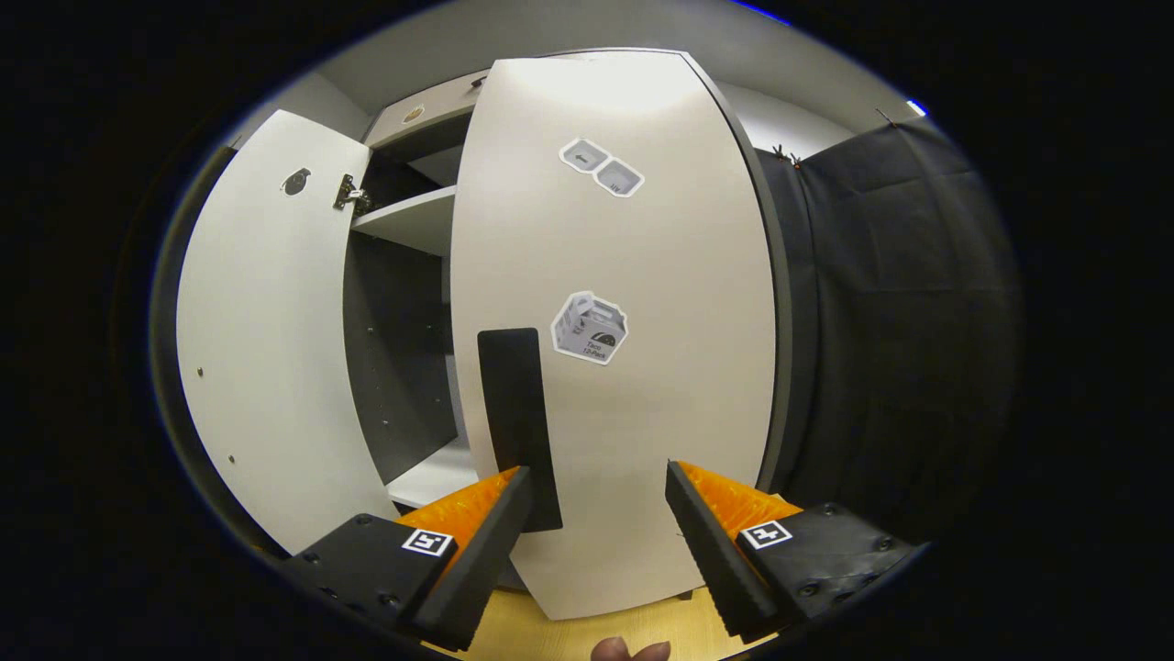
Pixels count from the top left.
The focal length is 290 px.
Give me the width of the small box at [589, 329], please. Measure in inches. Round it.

2 in

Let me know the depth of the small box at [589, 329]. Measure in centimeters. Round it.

22 cm

